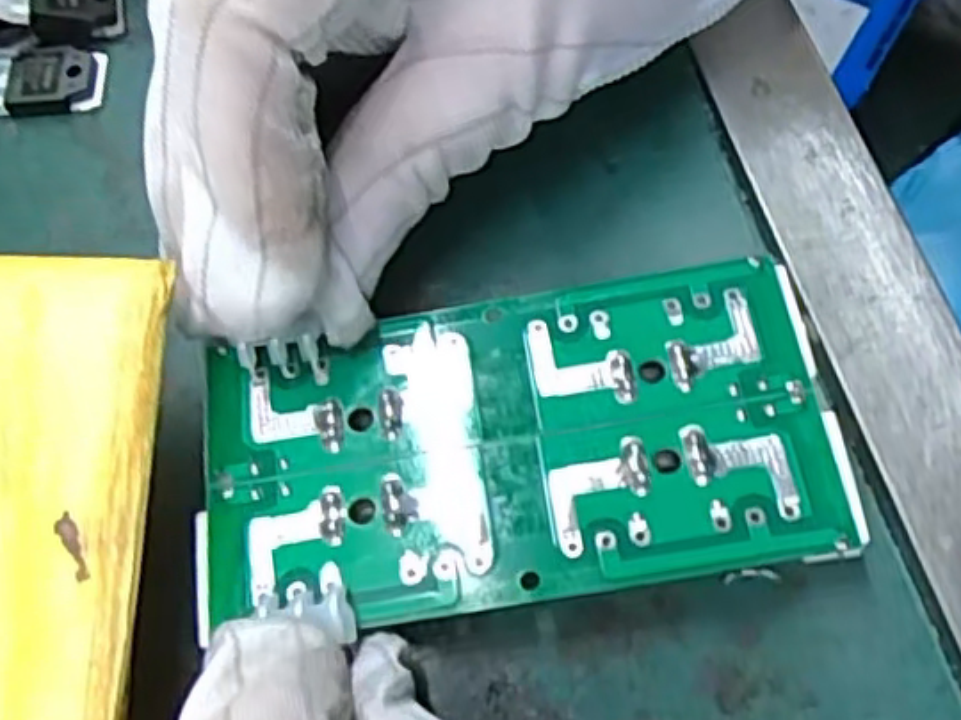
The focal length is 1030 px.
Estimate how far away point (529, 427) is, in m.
0.171
